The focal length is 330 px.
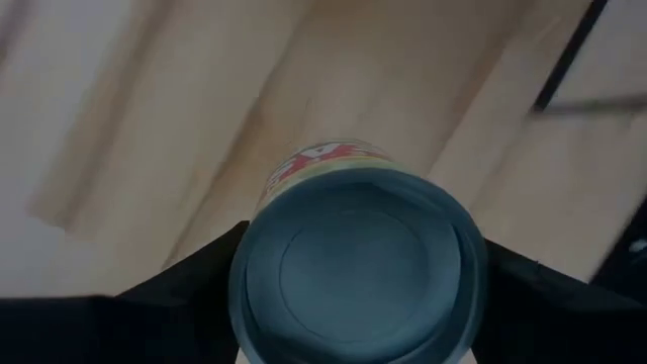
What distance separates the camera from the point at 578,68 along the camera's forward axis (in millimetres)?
269

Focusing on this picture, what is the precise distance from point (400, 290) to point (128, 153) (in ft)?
0.65

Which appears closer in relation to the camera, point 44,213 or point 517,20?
point 44,213

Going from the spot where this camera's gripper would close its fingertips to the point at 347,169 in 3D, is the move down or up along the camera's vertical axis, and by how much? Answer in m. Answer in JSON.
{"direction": "up", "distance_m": 0.023}

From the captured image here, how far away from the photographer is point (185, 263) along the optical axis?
74 mm

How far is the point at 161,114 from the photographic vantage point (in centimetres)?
21.2

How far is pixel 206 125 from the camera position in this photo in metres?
0.22

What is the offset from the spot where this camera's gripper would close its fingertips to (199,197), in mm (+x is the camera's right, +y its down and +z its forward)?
(-97, -11, 116)

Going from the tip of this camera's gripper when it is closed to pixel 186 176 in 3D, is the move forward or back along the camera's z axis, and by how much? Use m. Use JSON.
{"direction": "forward", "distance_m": 0.112}

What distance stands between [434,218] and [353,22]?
0.19m

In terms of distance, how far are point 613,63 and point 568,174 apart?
99 millimetres

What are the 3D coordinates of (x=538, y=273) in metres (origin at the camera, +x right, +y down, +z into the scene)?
(0.047, 0.019, 0.072)

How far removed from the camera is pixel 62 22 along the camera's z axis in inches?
7.60

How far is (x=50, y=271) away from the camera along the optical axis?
0.703 feet

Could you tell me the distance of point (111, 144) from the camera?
209 millimetres

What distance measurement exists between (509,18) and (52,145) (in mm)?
332

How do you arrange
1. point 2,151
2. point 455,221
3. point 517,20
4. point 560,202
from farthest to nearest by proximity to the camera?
point 560,202, point 517,20, point 2,151, point 455,221

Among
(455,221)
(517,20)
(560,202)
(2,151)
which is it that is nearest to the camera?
(455,221)

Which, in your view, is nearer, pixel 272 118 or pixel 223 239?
pixel 223 239

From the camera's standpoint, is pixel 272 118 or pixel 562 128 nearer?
pixel 272 118

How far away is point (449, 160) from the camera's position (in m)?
0.26

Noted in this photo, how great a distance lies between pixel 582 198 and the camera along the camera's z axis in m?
0.29

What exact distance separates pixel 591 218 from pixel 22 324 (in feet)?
1.26

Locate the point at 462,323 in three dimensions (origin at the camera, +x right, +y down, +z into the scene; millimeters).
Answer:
(36, 37, 87)

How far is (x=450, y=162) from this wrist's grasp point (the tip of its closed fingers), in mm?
178

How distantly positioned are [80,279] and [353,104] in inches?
8.77

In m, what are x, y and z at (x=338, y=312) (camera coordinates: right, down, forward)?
(0.003, 0.035, 0.089)
